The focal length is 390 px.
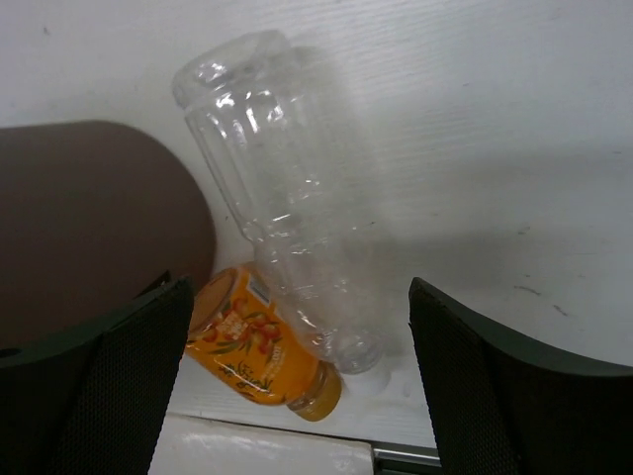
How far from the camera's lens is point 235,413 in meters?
0.357

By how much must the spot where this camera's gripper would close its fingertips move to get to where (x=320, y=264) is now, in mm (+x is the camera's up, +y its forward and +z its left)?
(2, 112, -9)

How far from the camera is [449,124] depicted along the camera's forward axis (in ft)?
0.661

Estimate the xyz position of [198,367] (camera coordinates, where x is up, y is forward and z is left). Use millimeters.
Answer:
(-111, 346, 106)

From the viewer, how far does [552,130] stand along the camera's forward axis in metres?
0.188

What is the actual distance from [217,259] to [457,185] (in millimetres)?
174

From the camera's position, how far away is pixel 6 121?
29.7 cm

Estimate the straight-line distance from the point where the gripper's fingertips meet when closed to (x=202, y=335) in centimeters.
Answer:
9.7

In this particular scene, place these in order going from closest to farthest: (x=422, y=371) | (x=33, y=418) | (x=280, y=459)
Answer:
(x=33, y=418) → (x=422, y=371) → (x=280, y=459)

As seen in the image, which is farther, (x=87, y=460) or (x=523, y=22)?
(x=523, y=22)

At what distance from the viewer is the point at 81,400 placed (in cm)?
7.9

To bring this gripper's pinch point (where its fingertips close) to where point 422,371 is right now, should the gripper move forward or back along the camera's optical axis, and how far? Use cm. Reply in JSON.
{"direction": "back", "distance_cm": 2.0}

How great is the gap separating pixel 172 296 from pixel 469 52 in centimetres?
17.4

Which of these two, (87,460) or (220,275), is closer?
(87,460)

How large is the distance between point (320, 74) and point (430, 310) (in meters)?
0.149

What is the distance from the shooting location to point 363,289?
10.20 inches

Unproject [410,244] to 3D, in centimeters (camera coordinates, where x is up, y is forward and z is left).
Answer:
(-0.1, 23.6, -5.7)

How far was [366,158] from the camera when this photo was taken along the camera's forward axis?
222mm

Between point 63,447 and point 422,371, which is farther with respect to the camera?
point 422,371

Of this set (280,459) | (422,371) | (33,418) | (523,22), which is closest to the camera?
(33,418)

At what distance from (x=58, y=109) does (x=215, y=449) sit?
33.5cm

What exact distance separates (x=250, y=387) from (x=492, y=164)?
0.188m

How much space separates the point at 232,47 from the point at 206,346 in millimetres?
172

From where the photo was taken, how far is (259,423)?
1.155ft

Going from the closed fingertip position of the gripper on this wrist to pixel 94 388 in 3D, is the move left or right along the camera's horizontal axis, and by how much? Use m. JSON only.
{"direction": "left", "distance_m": 0.042}

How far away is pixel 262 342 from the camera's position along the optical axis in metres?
0.231

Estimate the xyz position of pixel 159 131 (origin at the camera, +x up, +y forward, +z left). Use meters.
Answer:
(0.075, 0.258, 0.105)
